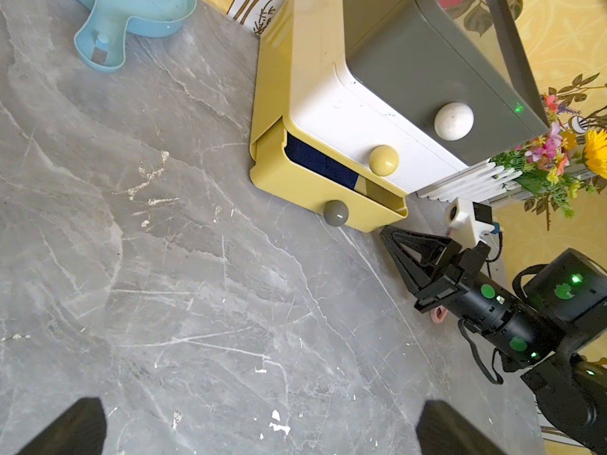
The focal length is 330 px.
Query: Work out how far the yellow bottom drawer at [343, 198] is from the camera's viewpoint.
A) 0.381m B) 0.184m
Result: A)
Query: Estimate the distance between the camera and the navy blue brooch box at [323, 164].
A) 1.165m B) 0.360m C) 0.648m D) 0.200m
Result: B)
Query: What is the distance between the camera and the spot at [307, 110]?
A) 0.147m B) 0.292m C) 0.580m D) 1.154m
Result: B)
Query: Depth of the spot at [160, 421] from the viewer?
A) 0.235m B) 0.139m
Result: A)
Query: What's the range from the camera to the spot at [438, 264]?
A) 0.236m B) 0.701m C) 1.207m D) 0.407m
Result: D)
